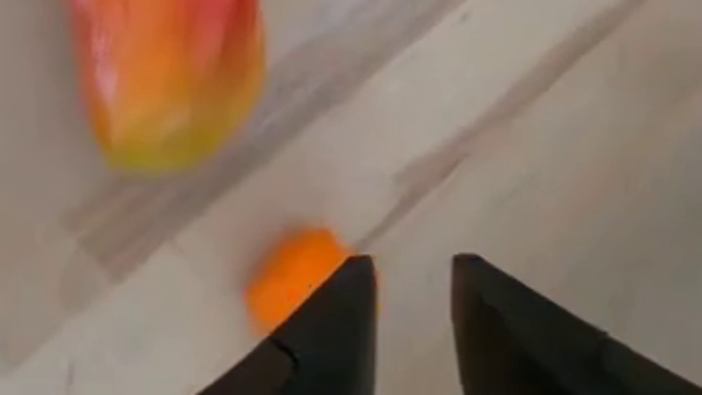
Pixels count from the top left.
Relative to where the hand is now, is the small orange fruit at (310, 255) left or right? Left.
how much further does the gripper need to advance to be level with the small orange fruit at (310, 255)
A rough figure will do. ~10 centimeters.
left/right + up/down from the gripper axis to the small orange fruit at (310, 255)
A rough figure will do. Left by 2 centimeters, down by 5 centimeters.
